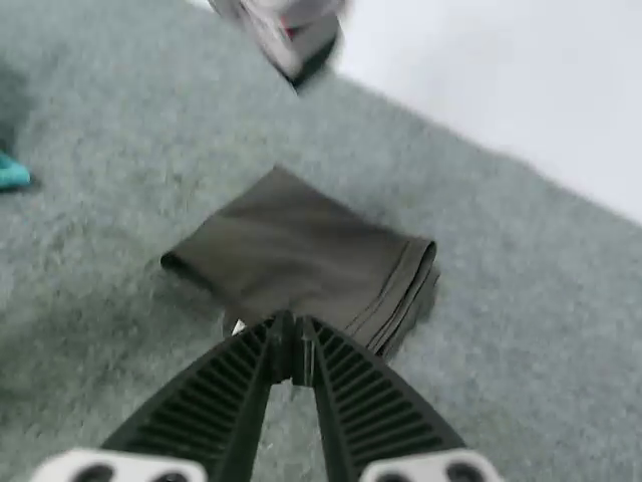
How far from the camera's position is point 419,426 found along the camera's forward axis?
0.086m

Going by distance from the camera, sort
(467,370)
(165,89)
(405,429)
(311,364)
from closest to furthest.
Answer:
(405,429) → (311,364) → (467,370) → (165,89)

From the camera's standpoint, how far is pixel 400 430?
0.281ft

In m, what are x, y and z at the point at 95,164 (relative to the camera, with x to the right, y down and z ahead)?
(-0.192, -0.064, 0.373)

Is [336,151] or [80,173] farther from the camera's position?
[336,151]

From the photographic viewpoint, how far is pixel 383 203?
417mm

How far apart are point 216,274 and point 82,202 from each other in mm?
119

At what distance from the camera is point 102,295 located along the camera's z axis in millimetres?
311

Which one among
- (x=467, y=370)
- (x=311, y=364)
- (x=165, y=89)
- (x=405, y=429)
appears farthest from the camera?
(x=165, y=89)

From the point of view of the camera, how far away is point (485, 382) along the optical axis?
334mm

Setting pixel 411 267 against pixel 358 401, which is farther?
pixel 411 267

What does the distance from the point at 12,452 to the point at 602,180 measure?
600 millimetres

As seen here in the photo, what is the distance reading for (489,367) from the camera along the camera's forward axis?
0.343 m

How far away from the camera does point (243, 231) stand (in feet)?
1.197

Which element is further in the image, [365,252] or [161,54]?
[161,54]

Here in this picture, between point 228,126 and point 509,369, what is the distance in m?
0.323

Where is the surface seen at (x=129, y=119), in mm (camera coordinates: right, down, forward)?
(-180, -109, 408)

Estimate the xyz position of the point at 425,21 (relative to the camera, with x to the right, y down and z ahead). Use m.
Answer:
(0.105, -0.240, 0.495)

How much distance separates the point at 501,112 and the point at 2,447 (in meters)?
0.542

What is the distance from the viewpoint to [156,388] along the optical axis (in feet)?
0.934

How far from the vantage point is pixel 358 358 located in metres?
0.110

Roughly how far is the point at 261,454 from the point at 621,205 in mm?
497

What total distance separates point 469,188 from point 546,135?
14.3cm
